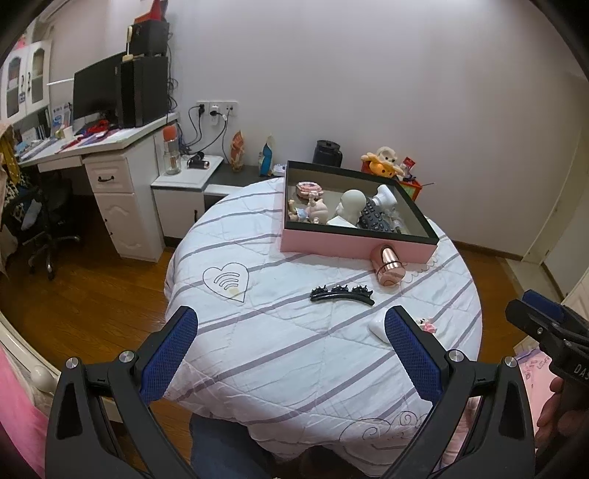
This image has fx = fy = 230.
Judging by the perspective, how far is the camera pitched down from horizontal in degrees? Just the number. 40
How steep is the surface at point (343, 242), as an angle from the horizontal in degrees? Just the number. 85
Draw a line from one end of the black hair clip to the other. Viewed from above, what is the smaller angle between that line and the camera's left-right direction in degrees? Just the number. 0
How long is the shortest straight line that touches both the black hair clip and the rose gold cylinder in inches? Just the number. 1.2
